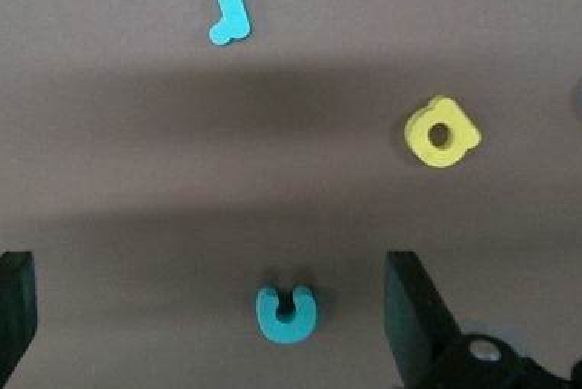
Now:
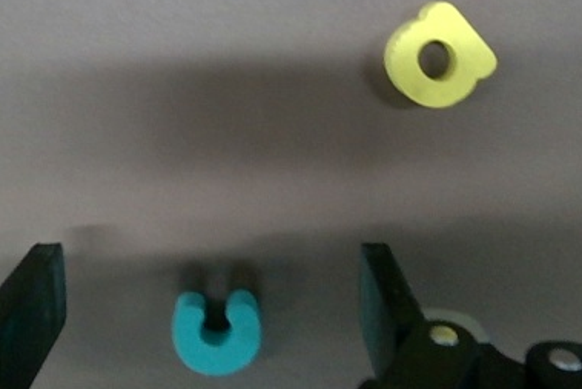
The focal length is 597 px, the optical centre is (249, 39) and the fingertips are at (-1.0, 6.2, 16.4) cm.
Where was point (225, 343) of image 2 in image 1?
[292, 322]
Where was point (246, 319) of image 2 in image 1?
[306, 305]
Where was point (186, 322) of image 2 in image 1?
[265, 306]
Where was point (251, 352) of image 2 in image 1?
[309, 329]
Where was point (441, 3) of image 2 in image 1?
[445, 99]
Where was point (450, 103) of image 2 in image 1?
[448, 164]
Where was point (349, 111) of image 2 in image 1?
[380, 166]
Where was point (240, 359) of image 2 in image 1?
[301, 333]
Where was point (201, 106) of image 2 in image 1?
[282, 160]
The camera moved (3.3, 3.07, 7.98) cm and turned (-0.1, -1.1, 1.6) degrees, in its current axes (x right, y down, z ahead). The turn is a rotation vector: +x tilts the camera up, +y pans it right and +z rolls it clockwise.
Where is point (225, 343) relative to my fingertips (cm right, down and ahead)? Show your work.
Match in image 1: (292, 322)
Lens distortion: small
Corrected for the turn = (292, 322) rotated by (0.1, 1.1, -1.6) degrees = (311, 320)
Shift in x = 311 - 225 = 86 px
Pixels from centre = 311 - 249 = 62 px
Depth = (focal length * move right - pixels from centre * move ahead) / shift = (597 * 3.3 - 62 * 7.98) / 86 = (1970.1 - 494.76) / 86 = 1475.34 / 86 = 17.2 cm
Right of the camera = (x - centre x) * depth / focal length = (225 - 249) * 17.2 / 597 = -0.7 cm
Down from the camera = (y - centre y) * depth / focal length = (343 - 39) * 17.2 / 597 = 8.8 cm
From the fingertips = (right, down, depth) - fingertips = (-0.7, 8.8, 17.2) - (-1.0, 6.2, 16.4) = (0.3, 2.6, 0.8) cm
Between the fingers? no
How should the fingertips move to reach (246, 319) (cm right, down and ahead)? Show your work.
Match in image 1: (306, 305)
Lens distortion: small
Corrected for the turn = (306, 305) rotated by (0.1, 1.1, -1.6) degrees = (325, 302)
Shift in x = 325 - 246 = 79 px
Pixels from centre = 325 - 249 = 76 px
Depth = (focal length * move right - pixels from centre * move ahead) / shift = (597 * 3.3 - 76 * 7.98) / 79 = (1970.1 - 606.48) / 79 = 1363.62 / 79 = 17.3 cm
Right of the camera = (x - centre x) * depth / focal length = (246 - 249) * 17.3 / 597 = -0.1 cm
Down from the camera = (y - centre y) * depth / focal length = (319 - 39) * 17.3 / 597 = 8.1 cm
From the fingertips = (right, down, depth) - fingertips = (-0.1, 8.1, 17.3) - (-1.0, 6.2, 16.4) = (0.9, 1.9, 0.9) cm
Between the fingers? no
